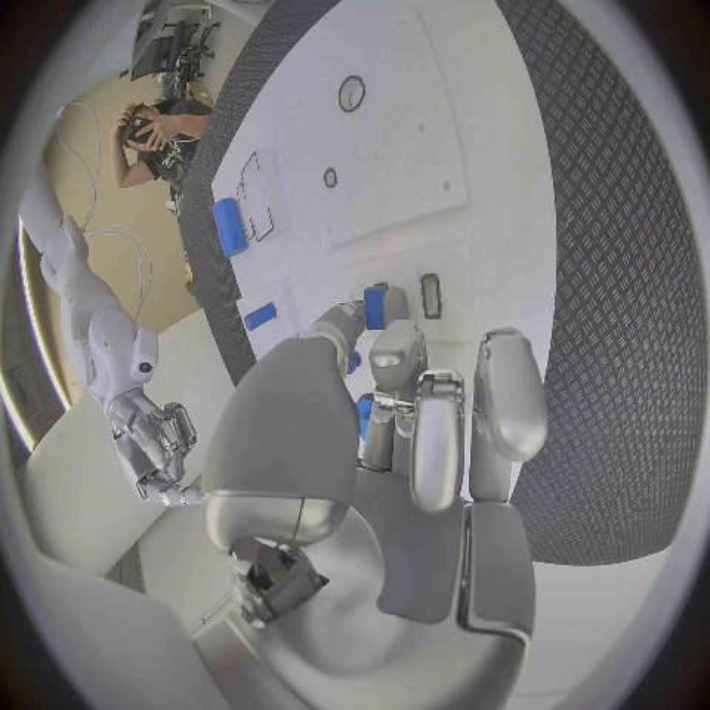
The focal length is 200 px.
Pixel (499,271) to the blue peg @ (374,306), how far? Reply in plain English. Pixel (499,271) and the blue peg @ (374,306) sit about 3 in from each other.
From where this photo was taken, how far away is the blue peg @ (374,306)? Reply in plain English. In this image, the depth of the blue peg @ (374,306) is roughly 5 in.
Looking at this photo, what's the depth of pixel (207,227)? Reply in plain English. The depth at pixel (207,227) is 12 in.
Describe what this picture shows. A fisheye view from a robot's wrist shows its silvery hand reaching over a white board with cut-out shapes and blue blocks, with another robot arm and a person in the background.
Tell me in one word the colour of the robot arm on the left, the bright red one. White
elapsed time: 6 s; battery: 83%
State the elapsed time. The elapsed time is 6 seconds.
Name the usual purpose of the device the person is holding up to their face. Taking photos or videos
